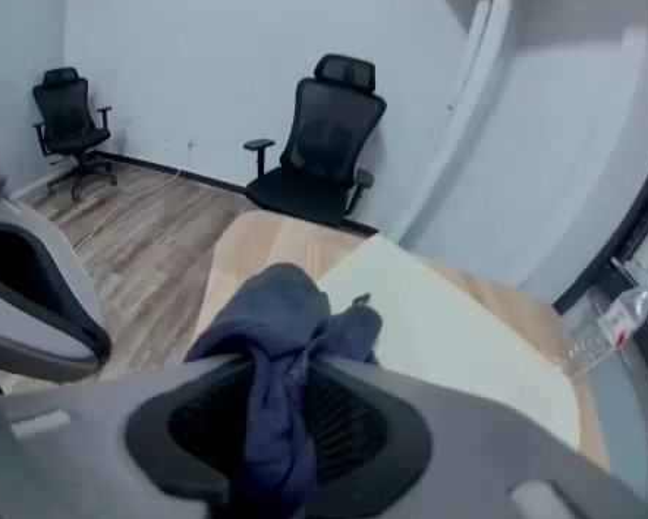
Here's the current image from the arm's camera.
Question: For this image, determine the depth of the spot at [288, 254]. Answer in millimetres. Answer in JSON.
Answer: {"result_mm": 297}

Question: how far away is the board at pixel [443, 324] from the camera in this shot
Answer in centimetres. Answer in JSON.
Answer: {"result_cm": 20.0}

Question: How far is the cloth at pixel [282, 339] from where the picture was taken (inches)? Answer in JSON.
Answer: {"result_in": 3.9}

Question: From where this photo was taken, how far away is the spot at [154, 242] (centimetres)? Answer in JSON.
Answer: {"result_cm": 114.9}

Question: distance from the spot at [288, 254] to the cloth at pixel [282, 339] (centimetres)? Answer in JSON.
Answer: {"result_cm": 20.6}

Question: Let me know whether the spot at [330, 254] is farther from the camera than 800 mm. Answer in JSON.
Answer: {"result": false}

